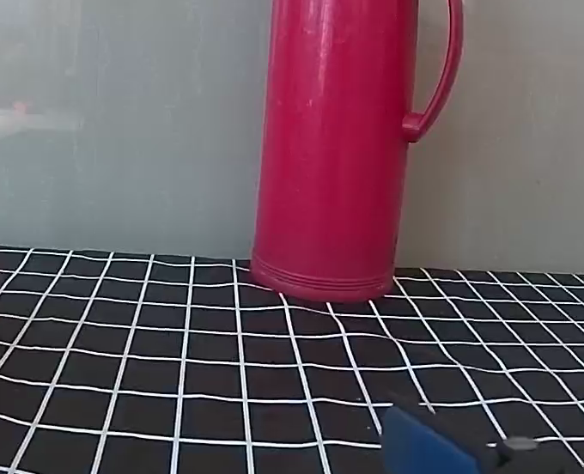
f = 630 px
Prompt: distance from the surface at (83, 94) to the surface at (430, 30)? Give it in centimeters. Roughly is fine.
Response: 36 cm

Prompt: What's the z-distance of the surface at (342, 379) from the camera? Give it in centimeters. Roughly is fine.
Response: 41 cm

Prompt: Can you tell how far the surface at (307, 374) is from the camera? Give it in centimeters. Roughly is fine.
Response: 41 cm

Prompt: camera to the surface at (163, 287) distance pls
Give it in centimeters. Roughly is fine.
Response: 54 cm

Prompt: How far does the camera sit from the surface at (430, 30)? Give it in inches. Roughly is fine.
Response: 24 in

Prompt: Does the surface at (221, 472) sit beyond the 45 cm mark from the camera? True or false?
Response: false

